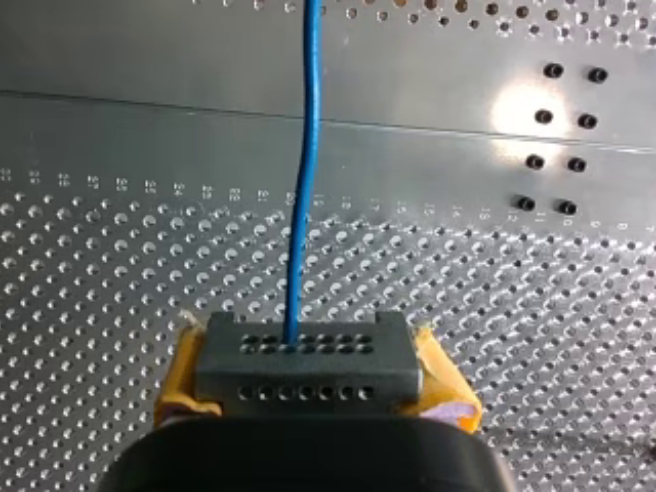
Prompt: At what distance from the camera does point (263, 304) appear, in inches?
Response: 18.2 in

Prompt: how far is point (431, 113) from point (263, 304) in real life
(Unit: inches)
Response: 7.2 in

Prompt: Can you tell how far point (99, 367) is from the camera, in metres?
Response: 0.471 m

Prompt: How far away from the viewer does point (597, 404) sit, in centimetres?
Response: 50.2 cm

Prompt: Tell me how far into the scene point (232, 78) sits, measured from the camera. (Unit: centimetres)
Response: 41.5 cm

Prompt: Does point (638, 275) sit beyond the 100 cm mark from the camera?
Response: no

